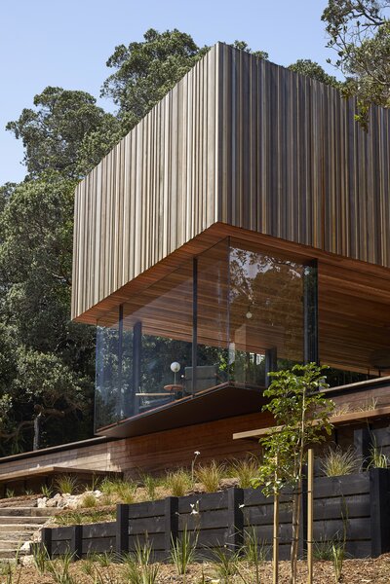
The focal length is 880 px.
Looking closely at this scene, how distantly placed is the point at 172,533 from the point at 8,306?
17115mm

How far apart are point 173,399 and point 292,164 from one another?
3.20 meters

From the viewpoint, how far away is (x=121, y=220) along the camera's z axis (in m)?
12.4

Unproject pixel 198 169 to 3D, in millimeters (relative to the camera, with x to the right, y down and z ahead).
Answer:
(40, -1447, 10453)

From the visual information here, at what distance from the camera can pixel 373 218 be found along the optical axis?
11.4m

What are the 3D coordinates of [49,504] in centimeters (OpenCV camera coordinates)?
(-187, 274, 1137)

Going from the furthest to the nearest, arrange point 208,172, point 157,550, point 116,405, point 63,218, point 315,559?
point 63,218, point 116,405, point 208,172, point 157,550, point 315,559

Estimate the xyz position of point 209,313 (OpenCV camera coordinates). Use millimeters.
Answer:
(166, 258, 10406)

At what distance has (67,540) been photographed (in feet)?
27.4

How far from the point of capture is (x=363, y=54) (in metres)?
6.43

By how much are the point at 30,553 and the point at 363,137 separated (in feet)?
21.7

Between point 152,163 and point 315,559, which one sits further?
point 152,163

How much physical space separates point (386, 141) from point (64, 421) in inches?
575

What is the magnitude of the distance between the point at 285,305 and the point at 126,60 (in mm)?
20862

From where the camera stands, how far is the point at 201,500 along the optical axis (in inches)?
276

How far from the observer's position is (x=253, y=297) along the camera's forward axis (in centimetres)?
1025

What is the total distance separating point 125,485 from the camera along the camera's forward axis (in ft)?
34.2

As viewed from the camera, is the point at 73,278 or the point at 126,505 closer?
the point at 126,505

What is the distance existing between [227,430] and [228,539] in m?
4.80

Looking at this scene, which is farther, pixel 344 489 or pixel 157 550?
pixel 157 550

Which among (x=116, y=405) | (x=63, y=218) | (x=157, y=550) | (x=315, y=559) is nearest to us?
(x=315, y=559)

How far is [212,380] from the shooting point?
10219mm

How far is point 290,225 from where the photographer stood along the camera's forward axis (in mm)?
10414
